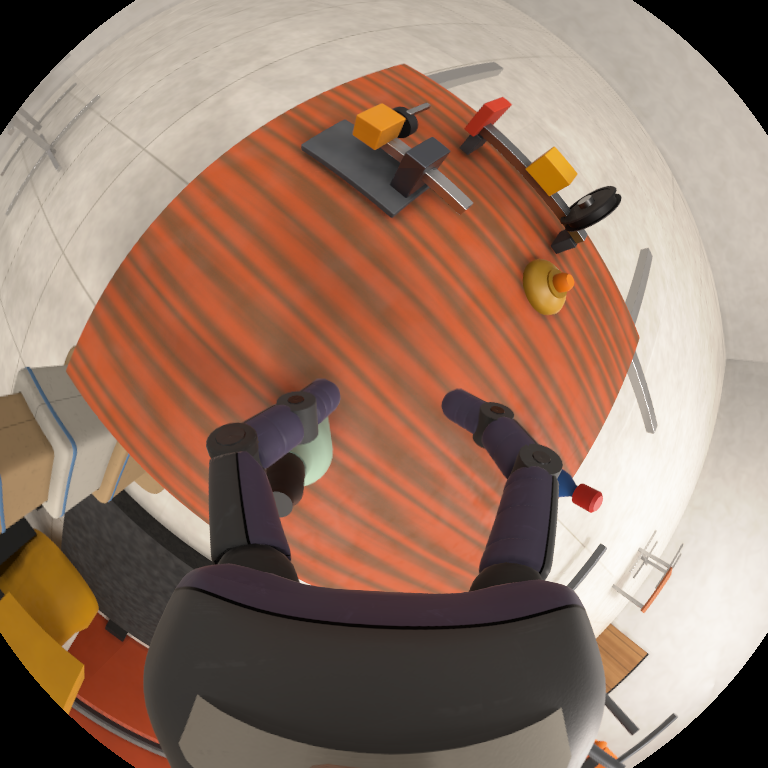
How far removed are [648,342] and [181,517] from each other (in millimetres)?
3406

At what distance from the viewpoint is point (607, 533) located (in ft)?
5.622

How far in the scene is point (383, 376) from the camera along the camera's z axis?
0.316 metres

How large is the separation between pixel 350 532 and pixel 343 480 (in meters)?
0.080

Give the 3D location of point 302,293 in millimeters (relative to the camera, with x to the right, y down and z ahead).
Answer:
(-90, -100, 285)

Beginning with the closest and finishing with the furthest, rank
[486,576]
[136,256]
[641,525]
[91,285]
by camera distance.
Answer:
[486,576] < [136,256] < [91,285] < [641,525]

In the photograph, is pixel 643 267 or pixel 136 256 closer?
pixel 136 256

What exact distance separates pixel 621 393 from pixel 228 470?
7.480 feet

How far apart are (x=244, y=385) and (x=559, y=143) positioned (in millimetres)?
2513

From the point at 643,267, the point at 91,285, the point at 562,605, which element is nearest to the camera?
the point at 562,605

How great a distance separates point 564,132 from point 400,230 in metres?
2.522

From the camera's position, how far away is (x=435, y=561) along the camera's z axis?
36.4 cm

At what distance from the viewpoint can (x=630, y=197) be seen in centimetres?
145.1

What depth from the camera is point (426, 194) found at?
30.4 cm

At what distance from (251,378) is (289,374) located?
0.145 feet

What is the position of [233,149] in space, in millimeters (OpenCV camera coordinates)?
(-203, -317, 236)

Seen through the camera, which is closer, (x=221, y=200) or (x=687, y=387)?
(x=221, y=200)

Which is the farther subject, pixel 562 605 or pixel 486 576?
pixel 486 576

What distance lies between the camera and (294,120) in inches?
9.77

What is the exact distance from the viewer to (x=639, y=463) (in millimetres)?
1712

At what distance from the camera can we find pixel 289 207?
0.881 ft

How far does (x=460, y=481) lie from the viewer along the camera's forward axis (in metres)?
0.355

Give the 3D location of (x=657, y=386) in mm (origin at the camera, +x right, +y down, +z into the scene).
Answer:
(2574, 24, 1681)
